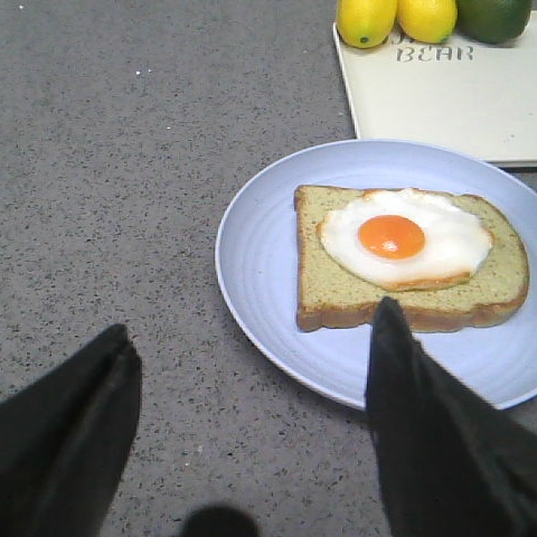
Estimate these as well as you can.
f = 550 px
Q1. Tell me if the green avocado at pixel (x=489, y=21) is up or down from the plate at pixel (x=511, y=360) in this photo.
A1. up

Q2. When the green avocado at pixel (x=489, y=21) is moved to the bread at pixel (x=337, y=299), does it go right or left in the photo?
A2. left

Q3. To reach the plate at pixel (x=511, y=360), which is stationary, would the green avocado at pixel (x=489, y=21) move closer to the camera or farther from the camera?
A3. closer

